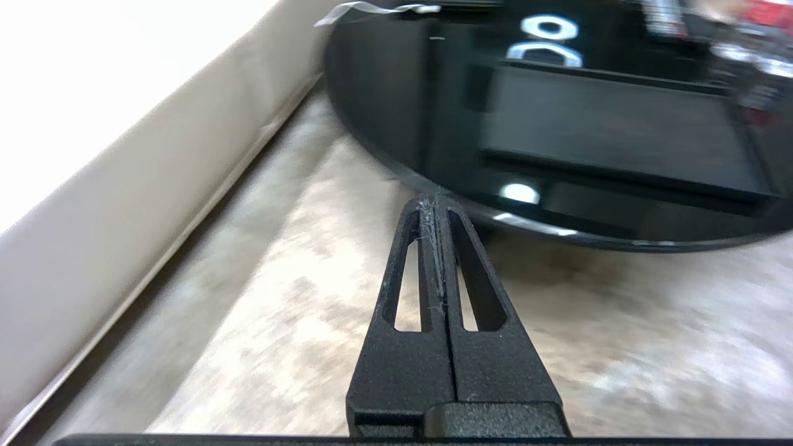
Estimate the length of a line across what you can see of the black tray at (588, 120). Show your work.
True size ≈ 37.7 cm
Endpoints: (490, 103), (759, 150)
Size in the image = √((759 - 490)² + (150 - 103)²) = 273 px
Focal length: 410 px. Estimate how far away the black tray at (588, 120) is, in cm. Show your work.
Distance from the camera = focal length · true size / size in the image = 410 · 37.7 / 273 = 56.6 cm
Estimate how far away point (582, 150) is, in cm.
55.6
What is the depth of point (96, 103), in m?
0.72
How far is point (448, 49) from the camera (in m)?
0.77
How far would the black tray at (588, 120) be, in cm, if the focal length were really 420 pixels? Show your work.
Distance from the camera = focal length · true size / size in the image = 420 · 37.7 / 273 = 58.0 cm
